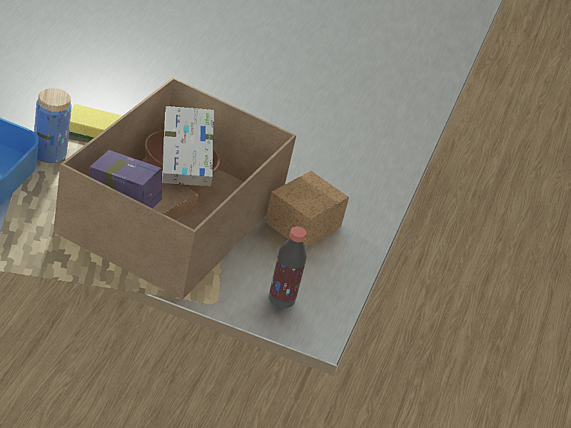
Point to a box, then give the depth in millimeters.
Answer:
(129, 177), 2541 millimeters

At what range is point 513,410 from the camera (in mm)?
3569

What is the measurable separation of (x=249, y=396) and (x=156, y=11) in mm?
993

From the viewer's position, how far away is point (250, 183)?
103.79 inches

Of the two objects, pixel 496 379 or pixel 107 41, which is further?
pixel 496 379

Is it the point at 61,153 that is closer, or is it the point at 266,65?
the point at 61,153

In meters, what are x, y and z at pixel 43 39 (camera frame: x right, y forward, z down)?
(-0.568, 3.177, -0.409)

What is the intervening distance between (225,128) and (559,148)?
2.028m

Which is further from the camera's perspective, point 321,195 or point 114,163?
point 321,195

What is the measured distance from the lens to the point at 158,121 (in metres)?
2.873

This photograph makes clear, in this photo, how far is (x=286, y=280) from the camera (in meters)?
2.569

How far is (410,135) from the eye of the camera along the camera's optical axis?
315.0 centimetres

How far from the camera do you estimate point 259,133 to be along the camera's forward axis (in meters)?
2.805

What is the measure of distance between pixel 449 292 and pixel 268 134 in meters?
1.268

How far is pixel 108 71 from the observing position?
10.251ft

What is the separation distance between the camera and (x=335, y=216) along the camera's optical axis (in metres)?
2.786

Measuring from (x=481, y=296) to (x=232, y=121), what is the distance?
1344 millimetres

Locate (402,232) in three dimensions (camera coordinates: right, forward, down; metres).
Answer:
(0.350, 4.068, 0.055)

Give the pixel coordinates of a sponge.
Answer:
(90, 121)
